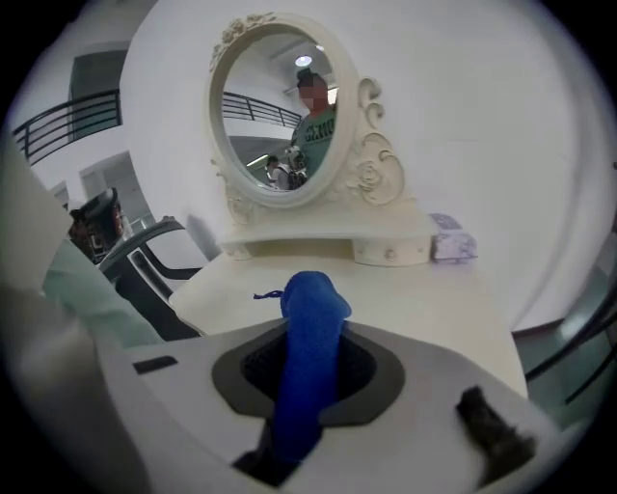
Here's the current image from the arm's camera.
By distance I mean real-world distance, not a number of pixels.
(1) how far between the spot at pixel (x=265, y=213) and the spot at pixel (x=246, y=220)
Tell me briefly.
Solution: Straight line: 12.0 cm.
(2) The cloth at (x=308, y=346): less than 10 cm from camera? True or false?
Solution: True
